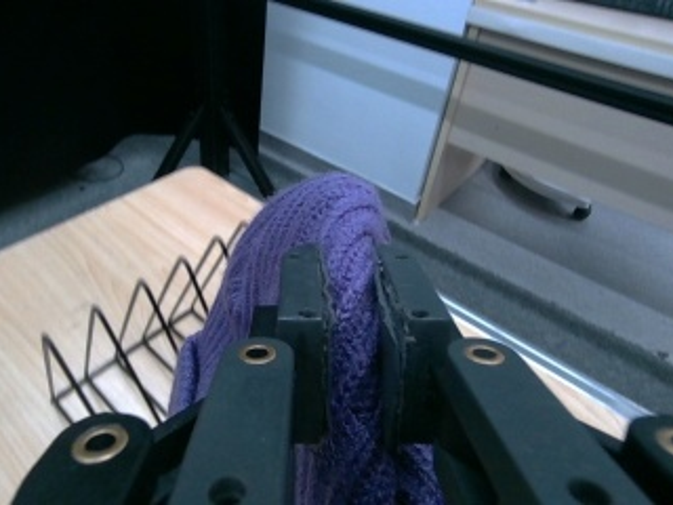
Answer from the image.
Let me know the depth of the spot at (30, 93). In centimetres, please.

131.5 centimetres.

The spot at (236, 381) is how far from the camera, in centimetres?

6.1 centimetres.

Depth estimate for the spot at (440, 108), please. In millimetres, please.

1385 millimetres.

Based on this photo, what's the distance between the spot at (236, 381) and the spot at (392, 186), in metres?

1.612 metres.

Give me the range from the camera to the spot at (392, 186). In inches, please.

64.5 inches.

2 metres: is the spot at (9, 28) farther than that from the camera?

No.

